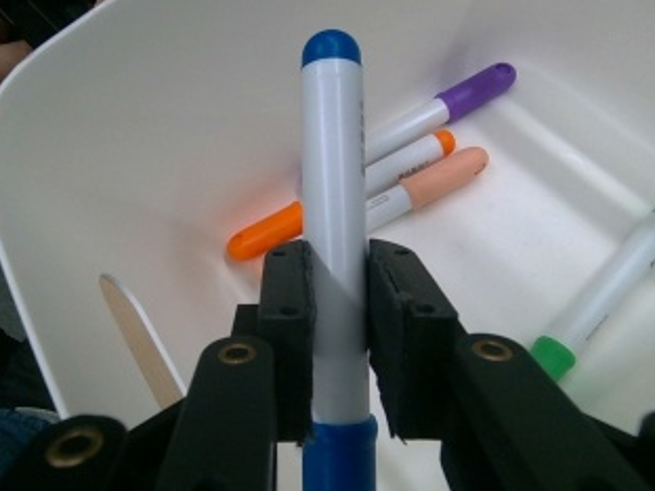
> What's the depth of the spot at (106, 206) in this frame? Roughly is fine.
around 17 cm
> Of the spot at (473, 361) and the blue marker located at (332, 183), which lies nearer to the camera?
the spot at (473, 361)
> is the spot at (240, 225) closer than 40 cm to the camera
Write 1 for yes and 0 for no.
1
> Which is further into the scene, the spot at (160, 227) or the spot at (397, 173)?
the spot at (397, 173)
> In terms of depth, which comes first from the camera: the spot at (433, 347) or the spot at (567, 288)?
the spot at (433, 347)
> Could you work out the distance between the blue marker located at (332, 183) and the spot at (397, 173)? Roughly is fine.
around 15 cm
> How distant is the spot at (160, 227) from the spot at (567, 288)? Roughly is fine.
around 19 cm
